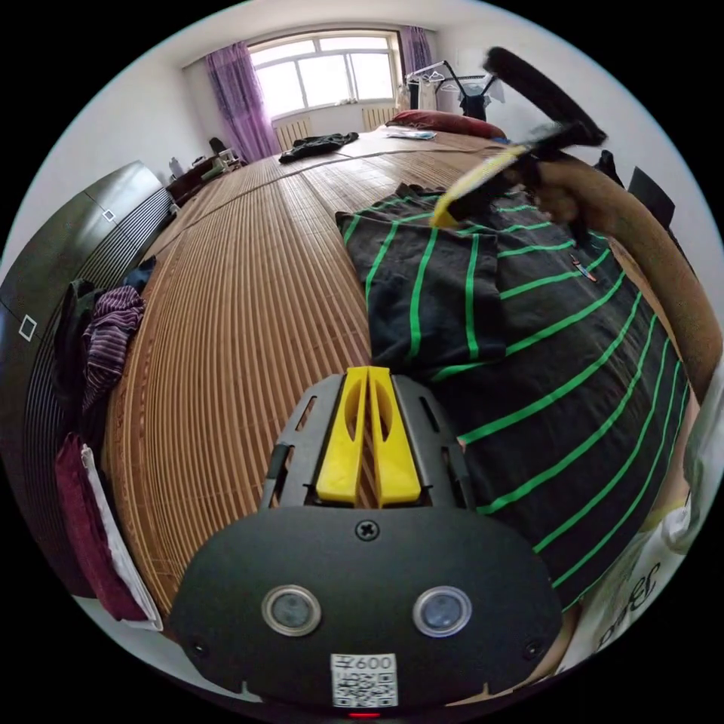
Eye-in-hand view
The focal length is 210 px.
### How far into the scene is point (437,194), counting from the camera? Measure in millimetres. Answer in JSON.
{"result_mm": 405}

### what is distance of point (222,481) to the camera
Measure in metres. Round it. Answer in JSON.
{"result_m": 0.20}

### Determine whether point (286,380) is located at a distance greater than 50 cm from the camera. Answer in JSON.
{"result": false}

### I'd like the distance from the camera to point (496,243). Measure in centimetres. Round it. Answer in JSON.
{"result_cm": 30}

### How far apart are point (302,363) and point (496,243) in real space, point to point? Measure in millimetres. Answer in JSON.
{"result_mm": 386}

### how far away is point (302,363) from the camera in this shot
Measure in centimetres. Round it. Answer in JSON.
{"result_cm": 26}

